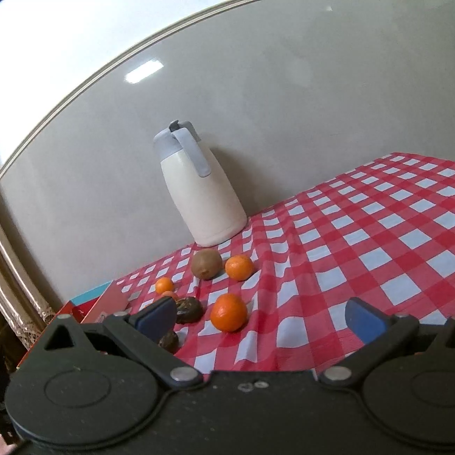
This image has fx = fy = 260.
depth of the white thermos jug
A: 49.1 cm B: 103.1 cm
A
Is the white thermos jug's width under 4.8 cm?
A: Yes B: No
B
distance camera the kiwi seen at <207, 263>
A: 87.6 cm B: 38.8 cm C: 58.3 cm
B
